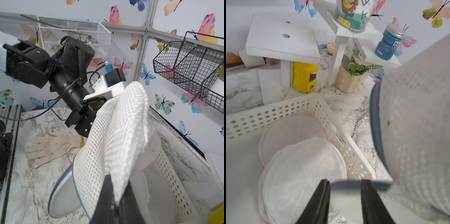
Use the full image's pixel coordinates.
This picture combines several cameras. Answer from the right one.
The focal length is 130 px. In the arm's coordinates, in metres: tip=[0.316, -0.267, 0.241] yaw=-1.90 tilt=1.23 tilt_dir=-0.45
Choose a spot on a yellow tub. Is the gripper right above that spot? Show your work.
Yellow tub: pixel (305, 76)
Where the gripper would land: (311, 216)
Gap right in the image ≈ -0.079 m
Gap up in the image ≈ 0.293 m
Image right, in the arm's axes = (cos(yaw), sin(yaw)) = (cos(-1.90), sin(-1.90)) = (-0.323, -0.946)
Image up, in the arm's axes = (-sin(yaw), cos(yaw)) = (0.946, -0.323)
Move = gap right × image right + gap up × image up = -0.079 × (-0.323, -0.946) + 0.293 × (0.946, -0.323) = (0.303, -0.020) m
Goal = tip + move = (0.316, -0.267) + (0.303, -0.020) = (0.619, -0.287) m
Distance to move = √(0.303² + (-0.020)²) = 0.304 m
Lined up (within 0.02 m)? 0.304 ≥ 0.02, so no
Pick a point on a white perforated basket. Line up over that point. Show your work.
White perforated basket: pixel (280, 114)
Where the gripper would land: (311, 216)
Gap right in the image ≈ -0.111 m
Gap up in the image ≈ 0.178 m
Image right, in the arm's axes = (cos(yaw), sin(yaw)) = (cos(-1.90), sin(-1.90)) = (-0.323, -0.946)
Image up, in the arm's axes = (-sin(yaw), cos(yaw)) = (0.946, -0.323)
Move = gap right × image right + gap up × image up = -0.111 × (-0.323, -0.946) + 0.178 × (0.946, -0.323) = (0.204, 0.048) m
Goal = tip + move = (0.316, -0.267) + (0.204, 0.048) = (0.520, -0.219) m
Distance to move = √(0.204² + 0.048²) = 0.210 m
Lined up before moving (within 0.02 m)? 0.210 ≥ 0.02, so no
